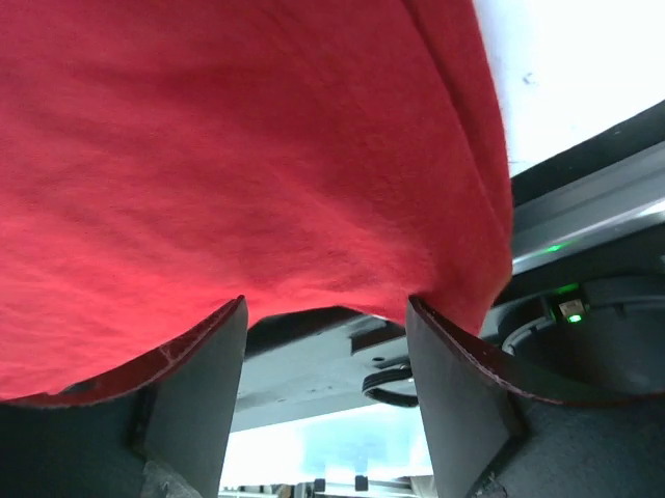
What is the distance between the camera and point (65, 142)? Answer in a sentence.
Answer:
Point (65, 142) lies at roughly 103 mm from the camera.
whats closer to the camera point (371, 324) or point (664, 118)
Answer in a sentence.
Answer:
When point (371, 324) and point (664, 118) are compared by distance to the camera, the closer is point (664, 118).
Estimate the camera's range to the dark red t-shirt at (239, 156). Answer in a sentence.
Answer:
The dark red t-shirt at (239, 156) appears at a camera distance of 102 mm.
What is the range offset of point (510, 348) behind point (469, 440)? Answer in a sentence.
Answer:
Along the optical axis, point (510, 348) lies beyond point (469, 440) by 75 mm.
